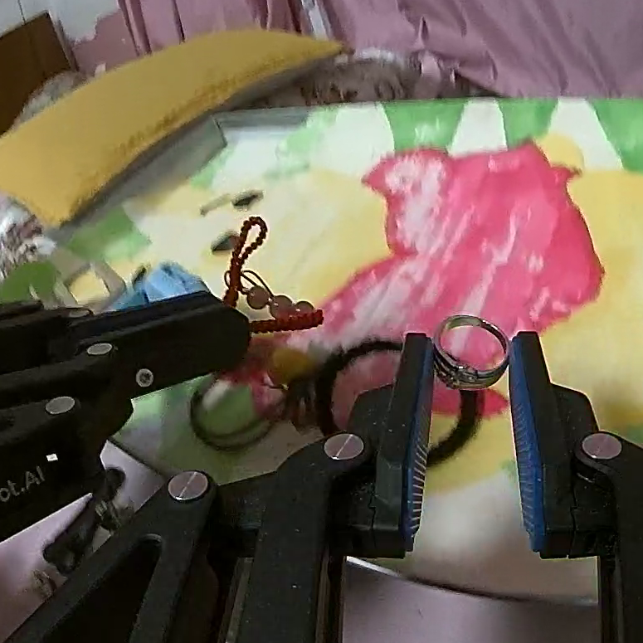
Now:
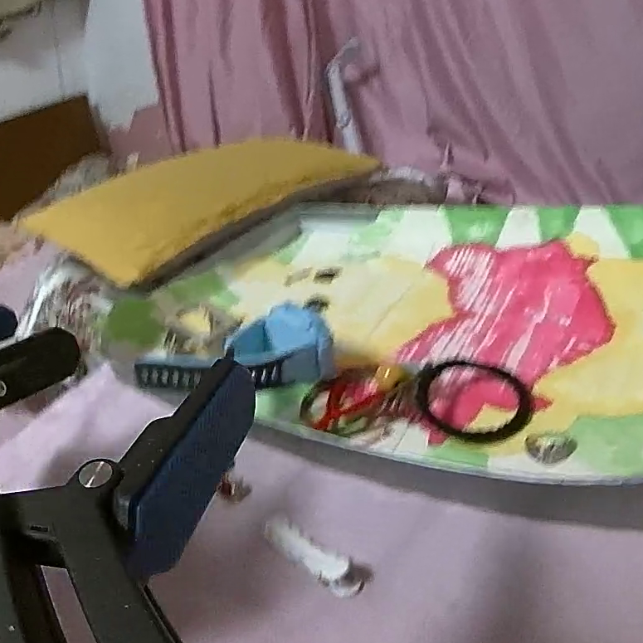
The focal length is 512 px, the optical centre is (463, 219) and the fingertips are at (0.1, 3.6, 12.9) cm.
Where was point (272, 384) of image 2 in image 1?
[152, 384]
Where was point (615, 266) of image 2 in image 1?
[604, 182]
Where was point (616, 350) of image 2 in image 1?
[605, 312]
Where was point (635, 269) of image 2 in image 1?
[630, 186]
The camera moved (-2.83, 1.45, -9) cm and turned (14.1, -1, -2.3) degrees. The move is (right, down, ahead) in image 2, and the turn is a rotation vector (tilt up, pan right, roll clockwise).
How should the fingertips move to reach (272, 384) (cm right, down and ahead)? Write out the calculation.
In image 1: (152, 384)
Lens distortion: too large to triangulate
Depth ≈ 23.3 cm
Right of the camera ≈ -9.5 cm
Down from the camera ≈ 8.2 cm
From the fingertips = (right, down, depth) - fingertips = (-9.5, 8.2, 23.3) - (0.1, 3.6, 12.9) = (-9.6, 4.6, 10.4) cm
Would the fingertips close on that exact spot? no
